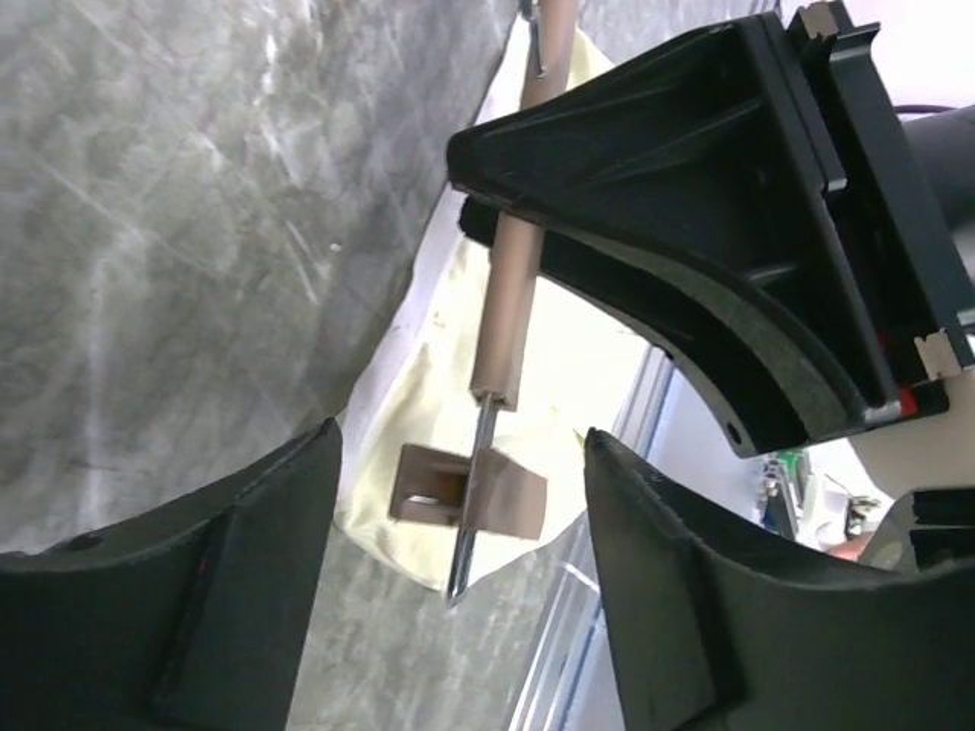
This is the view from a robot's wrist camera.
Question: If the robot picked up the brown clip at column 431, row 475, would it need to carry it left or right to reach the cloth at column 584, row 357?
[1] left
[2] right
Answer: [2] right

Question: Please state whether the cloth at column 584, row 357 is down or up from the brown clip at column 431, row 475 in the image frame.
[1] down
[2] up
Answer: [2] up

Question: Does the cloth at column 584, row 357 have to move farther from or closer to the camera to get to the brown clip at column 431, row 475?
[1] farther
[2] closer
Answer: [2] closer

